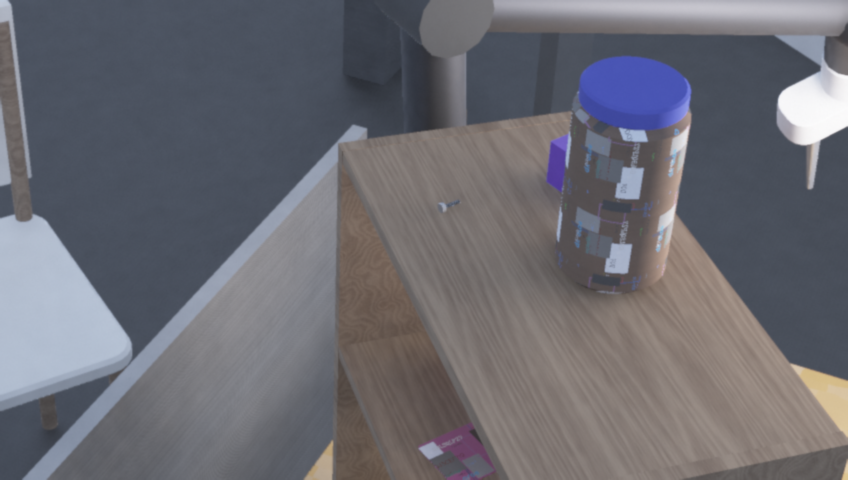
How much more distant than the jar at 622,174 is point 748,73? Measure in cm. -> It's 301 cm farther away.
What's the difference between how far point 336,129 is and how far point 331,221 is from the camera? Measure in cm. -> Around 171 cm deeper.
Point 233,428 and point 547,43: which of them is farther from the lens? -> Point 547,43 sits farther back.
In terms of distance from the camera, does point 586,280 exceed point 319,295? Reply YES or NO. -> NO
